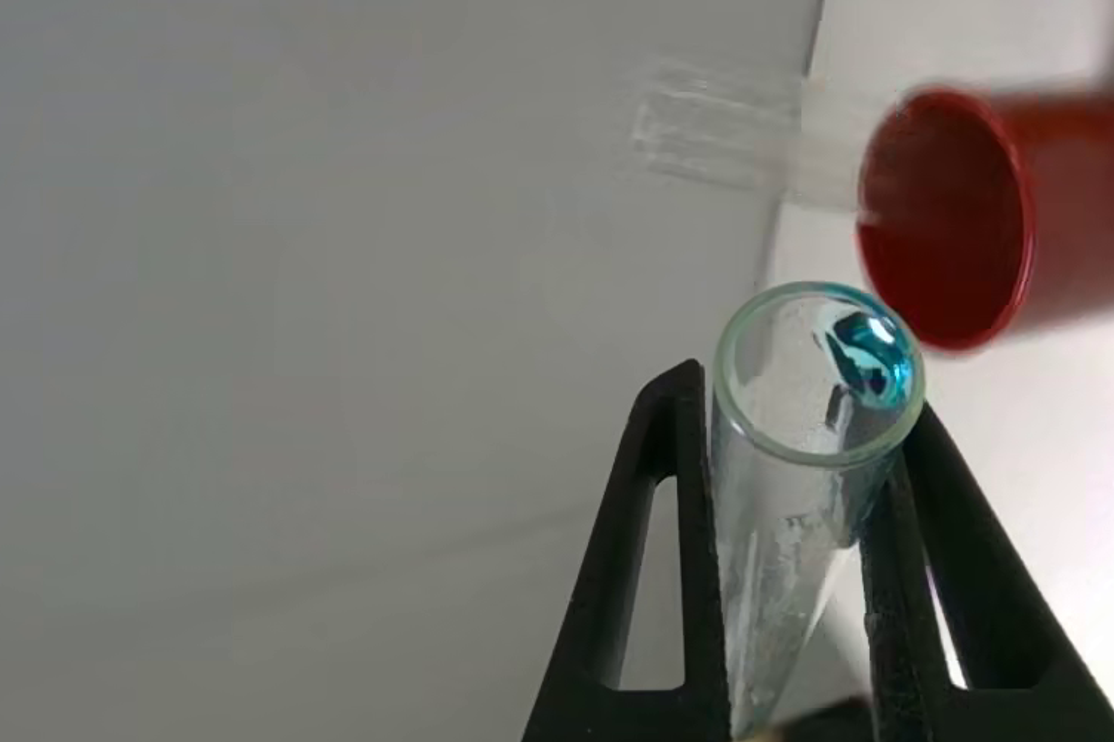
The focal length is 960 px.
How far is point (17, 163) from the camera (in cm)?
36.4
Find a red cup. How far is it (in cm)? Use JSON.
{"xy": [1039, 196], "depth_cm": 26.1}
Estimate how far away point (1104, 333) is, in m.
0.356
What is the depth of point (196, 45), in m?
0.365
